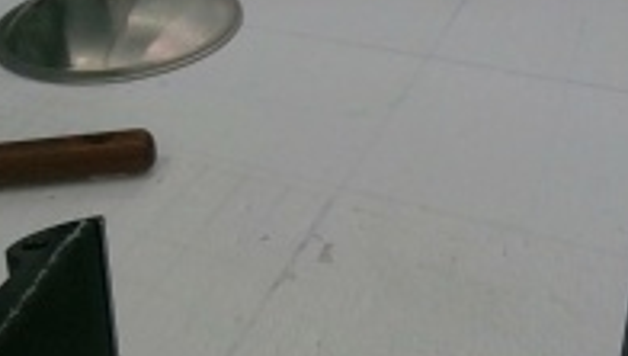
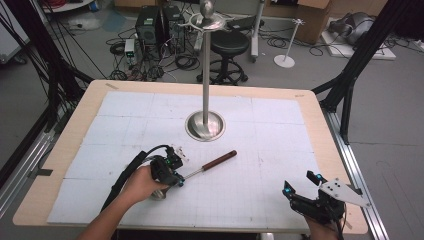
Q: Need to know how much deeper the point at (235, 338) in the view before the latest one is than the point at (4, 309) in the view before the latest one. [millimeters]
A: Around 150 millimetres deeper.
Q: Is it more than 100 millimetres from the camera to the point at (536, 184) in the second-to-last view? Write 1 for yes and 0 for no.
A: 1
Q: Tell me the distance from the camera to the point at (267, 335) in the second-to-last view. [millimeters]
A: The camera is 224 millimetres from the point at (267, 335) in the second-to-last view.
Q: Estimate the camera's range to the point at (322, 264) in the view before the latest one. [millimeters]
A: Roughly 251 millimetres.
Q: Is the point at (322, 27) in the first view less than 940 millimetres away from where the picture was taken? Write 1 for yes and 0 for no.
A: 1
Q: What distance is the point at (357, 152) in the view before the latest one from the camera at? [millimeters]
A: Somewhere near 308 millimetres.
